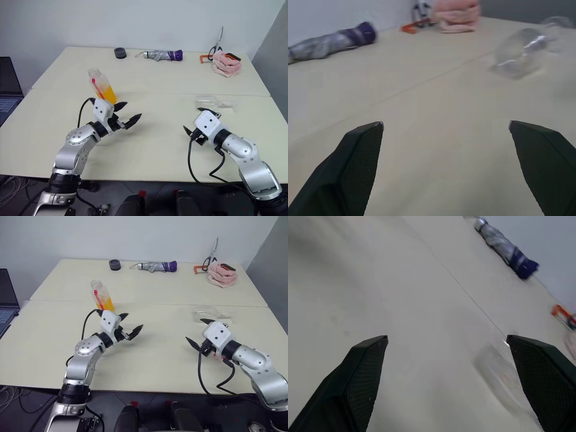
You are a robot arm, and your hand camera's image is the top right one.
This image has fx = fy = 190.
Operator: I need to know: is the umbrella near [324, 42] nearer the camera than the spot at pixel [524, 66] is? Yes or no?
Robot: no
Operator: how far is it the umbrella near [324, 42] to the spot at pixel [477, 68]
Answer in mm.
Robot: 353 mm
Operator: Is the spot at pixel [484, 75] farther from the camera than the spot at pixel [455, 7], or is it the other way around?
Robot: the spot at pixel [455, 7]
